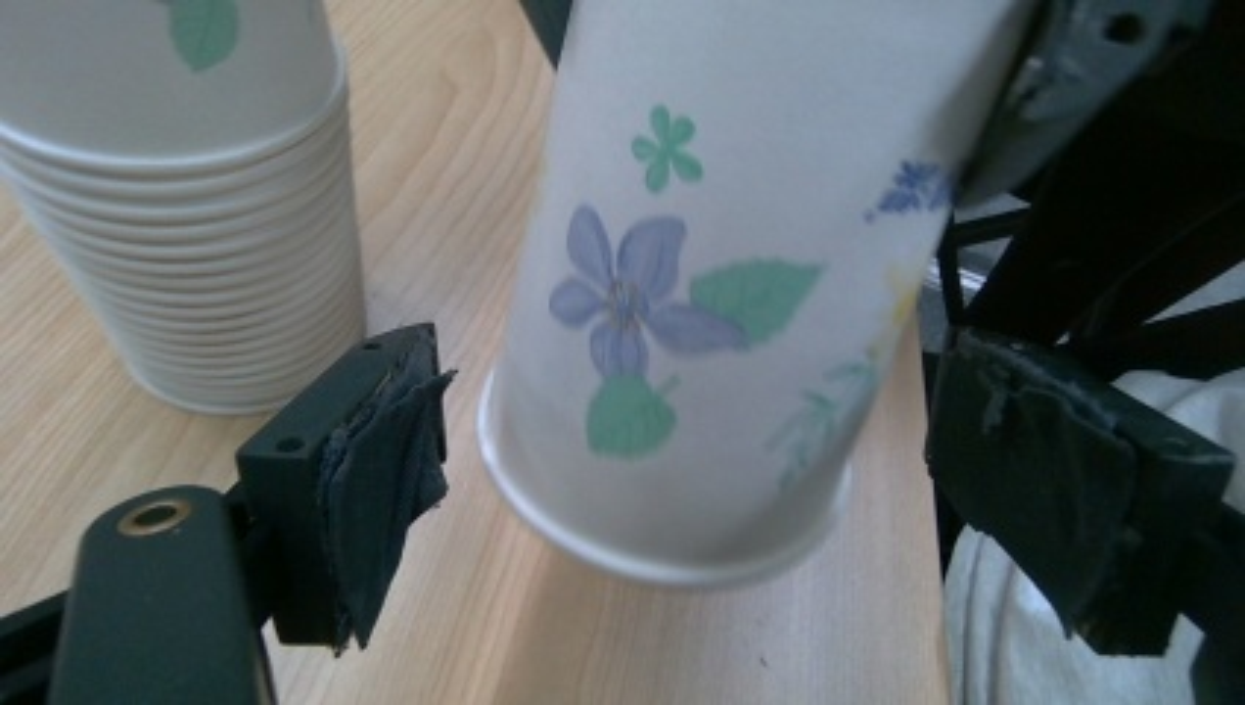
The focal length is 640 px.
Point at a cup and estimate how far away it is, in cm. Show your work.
Pixel: (706, 295)
Opposite edges: (543, 182), (906, 319)
Size in the image = √((906 − 543)² + (319 − 182)²) = 388 px
Actual size ≈ 5.1 cm
Depth = focal length × actual size / size in the image = 640 × 5.1 / 388 = 8.4 cm
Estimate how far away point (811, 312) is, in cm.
7.9
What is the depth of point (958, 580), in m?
0.23
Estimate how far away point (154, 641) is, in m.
0.05
